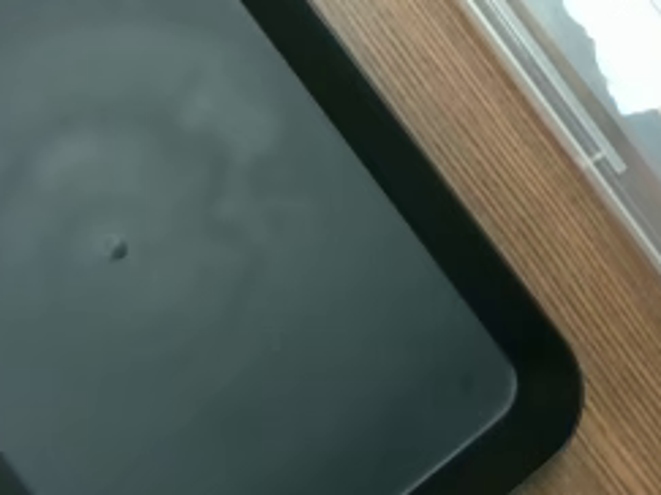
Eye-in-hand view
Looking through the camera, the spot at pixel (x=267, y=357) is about 30.0cm away.
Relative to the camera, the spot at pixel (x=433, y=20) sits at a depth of 31.4cm.
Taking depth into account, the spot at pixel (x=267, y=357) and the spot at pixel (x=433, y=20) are 13.2cm apart.
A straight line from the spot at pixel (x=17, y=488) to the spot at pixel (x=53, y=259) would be 7.3cm long.
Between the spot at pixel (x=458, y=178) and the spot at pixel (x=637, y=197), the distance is 6.6cm.
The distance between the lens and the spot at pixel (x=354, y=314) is 30.2cm.
